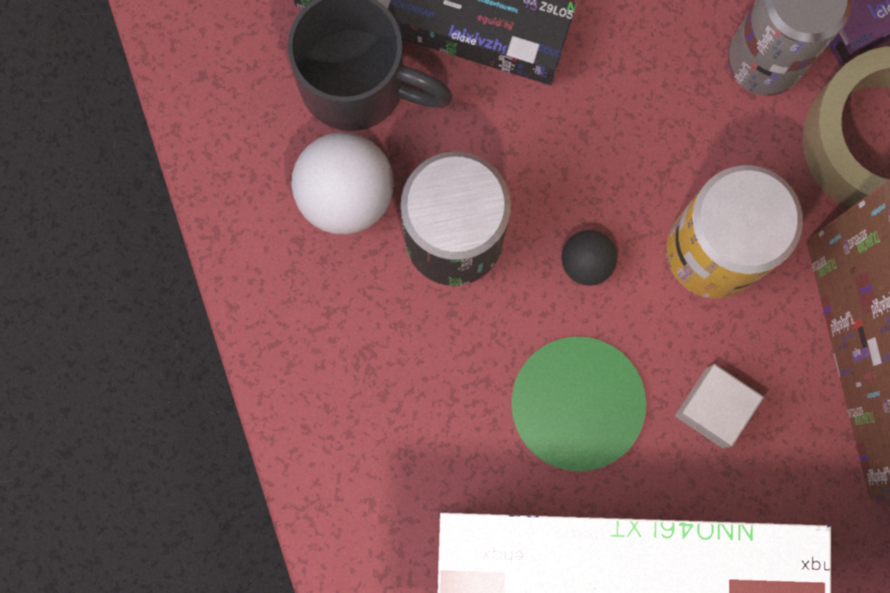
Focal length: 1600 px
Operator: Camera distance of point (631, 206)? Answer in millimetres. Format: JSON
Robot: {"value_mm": 1080}
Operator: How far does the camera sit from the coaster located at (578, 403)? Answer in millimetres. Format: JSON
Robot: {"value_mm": 1058}
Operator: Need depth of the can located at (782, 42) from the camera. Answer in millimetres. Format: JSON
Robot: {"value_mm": 974}
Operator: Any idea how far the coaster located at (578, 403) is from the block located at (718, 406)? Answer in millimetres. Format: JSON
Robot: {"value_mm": 93}
